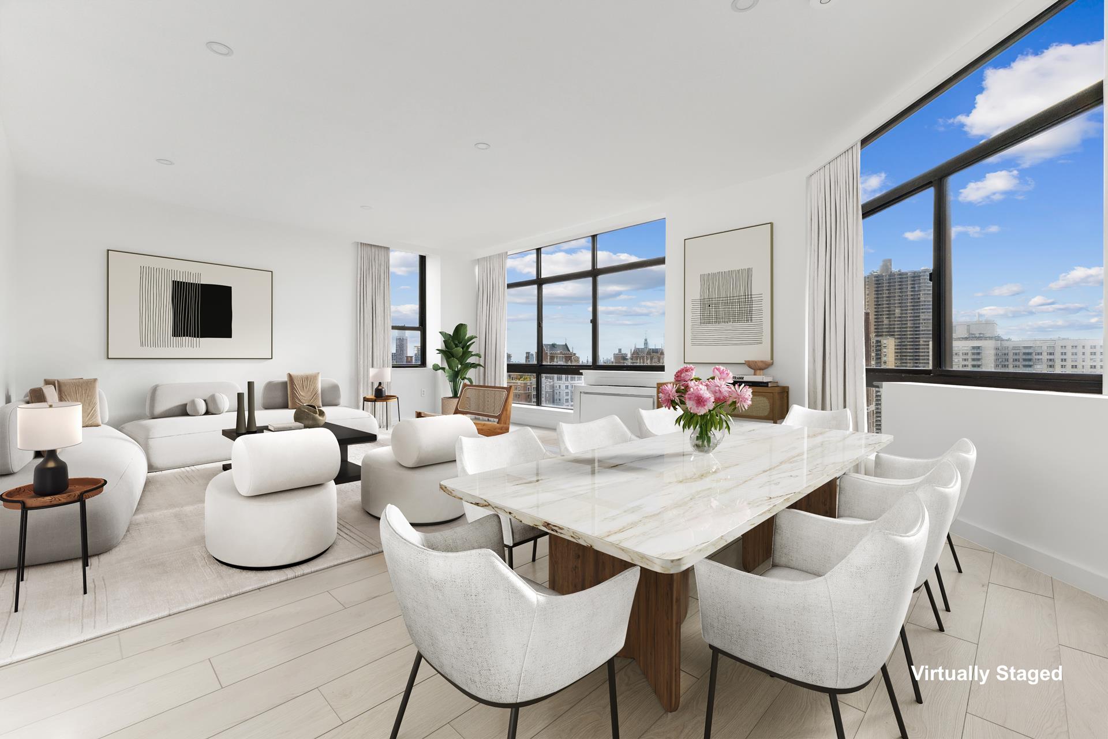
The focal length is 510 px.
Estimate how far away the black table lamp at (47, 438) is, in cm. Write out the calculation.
Opposite edges: (48, 402), (48, 495)
Physical size ≈ 39.1 cm
Size in pixels = 495 − 402 = 93 px
Distance from the camera = focal length × physical size ÷ size in pixels = 510 × 39.1 ÷ 93 = 214.4 cm
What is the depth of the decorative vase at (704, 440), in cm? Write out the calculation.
Opposite edges: (688, 431), (725, 432)
Physical size ≈ 15.5 cm
Size in pixels = √((725 − 688)² + (432 − 431)²) = 37 px
Distance from the camera = focal length × physical size ÷ size in pixels = 510 × 15.5 ÷ 37 = 213.6 cm
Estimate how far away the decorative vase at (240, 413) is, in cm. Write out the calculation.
Opposite edges: (240, 391), (240, 434)
Physical size ≈ 32.8 cm
Size in pixels = 434 − 391 = 43 px
Distance from the camera = focal length × physical size ÷ size in pixels = 510 × 32.8 ÷ 43 = 389.0 cm
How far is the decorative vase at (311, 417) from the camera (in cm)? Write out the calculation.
Opposite edges: (293, 416), (326, 416)
Physical size ≈ 26.6 cm
Size in pixels = 326 − 293 = 33 px
Distance from the camera = focal length × physical size ÷ size in pixels = 510 × 26.6 ÷ 33 = 411.1 cm
